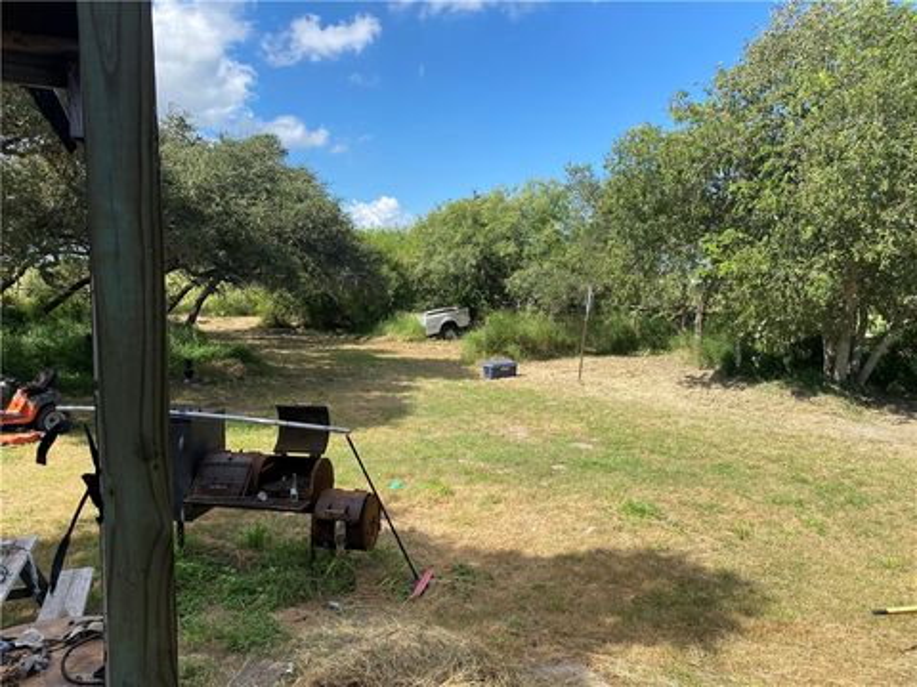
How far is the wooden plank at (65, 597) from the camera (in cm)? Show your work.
Edges: (37, 620), (93, 568)
Actual size ≈ 35.3 cm
Size in pixels = √((93 - 37)² + (620 - 568)²) = 76 px
Focal length ≈ 690 px
Depth = focal length × actual size / size in pixels = 690 × 35.3 / 76 = 320.5 cm
